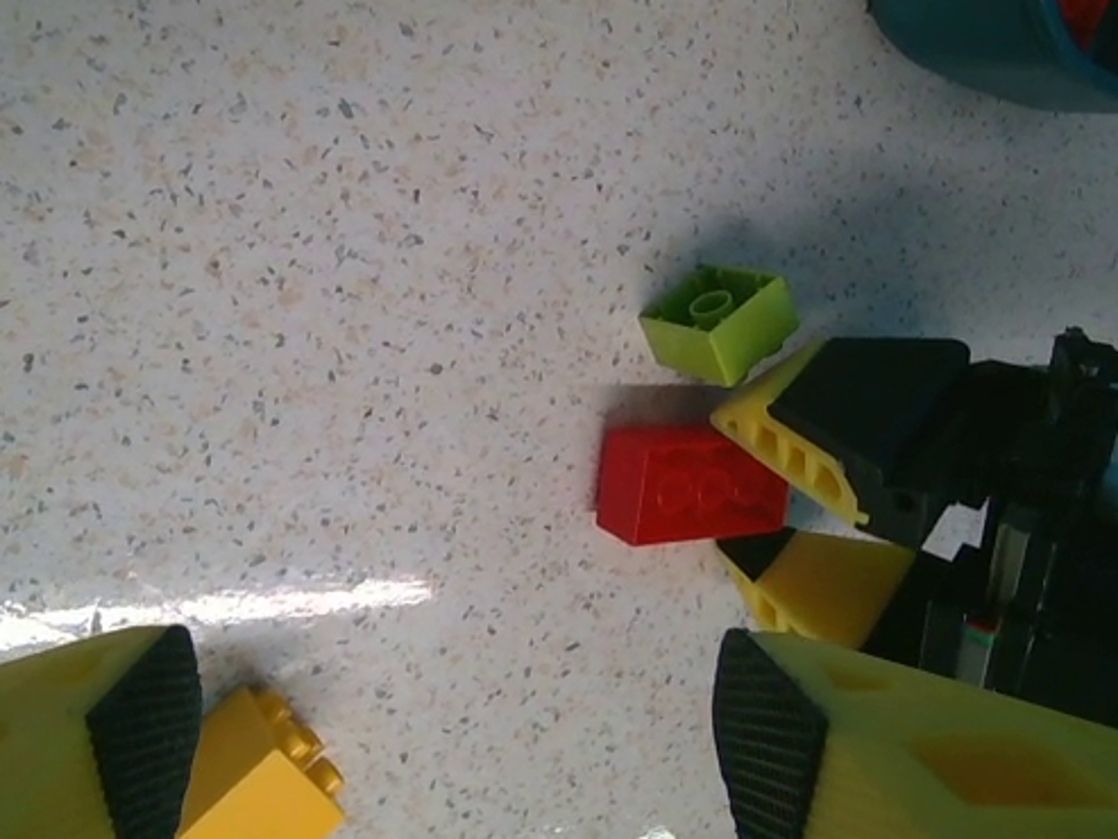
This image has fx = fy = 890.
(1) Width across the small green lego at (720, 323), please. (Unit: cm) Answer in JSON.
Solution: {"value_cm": 4.2}
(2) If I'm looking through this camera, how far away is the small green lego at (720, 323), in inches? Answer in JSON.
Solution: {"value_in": 10.0}
